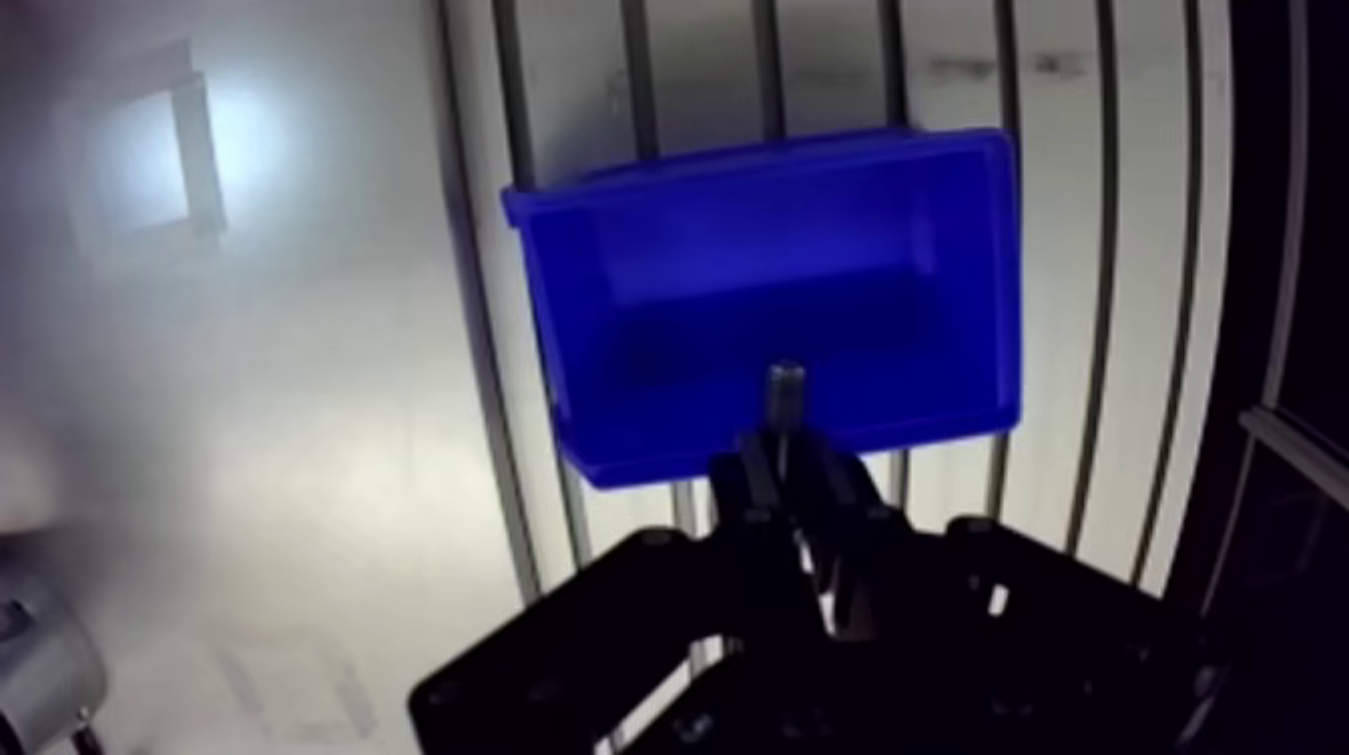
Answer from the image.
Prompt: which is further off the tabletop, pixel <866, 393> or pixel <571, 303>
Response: pixel <866, 393>

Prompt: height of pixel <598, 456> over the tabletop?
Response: 5.4 cm

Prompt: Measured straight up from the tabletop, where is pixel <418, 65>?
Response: 0.0 cm

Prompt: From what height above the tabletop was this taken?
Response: 29.7 cm

